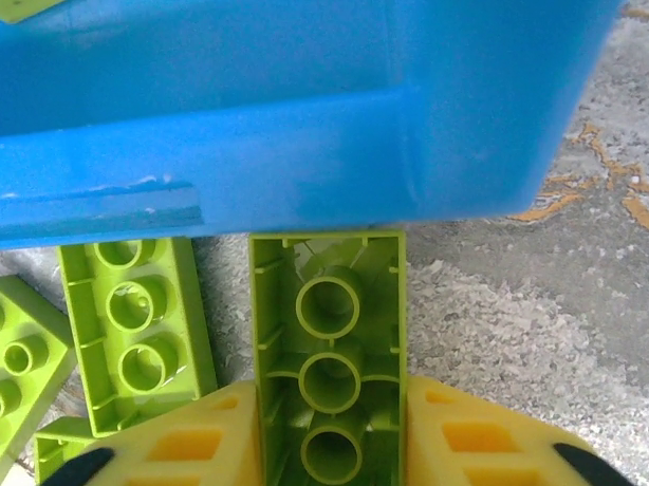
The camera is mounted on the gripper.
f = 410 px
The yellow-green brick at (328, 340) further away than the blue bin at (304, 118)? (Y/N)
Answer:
Y
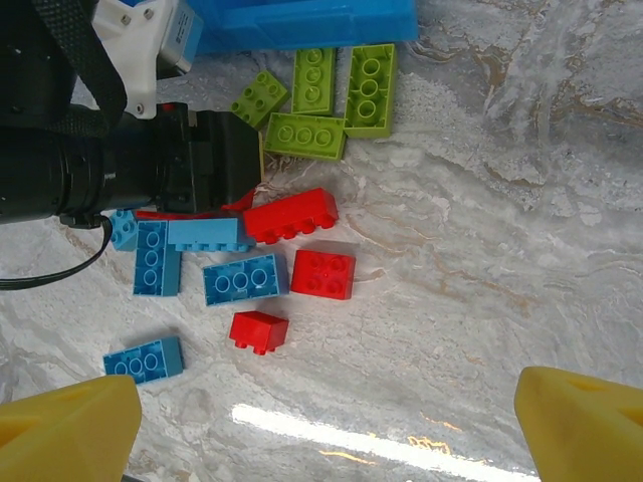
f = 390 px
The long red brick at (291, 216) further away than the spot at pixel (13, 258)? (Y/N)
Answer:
N
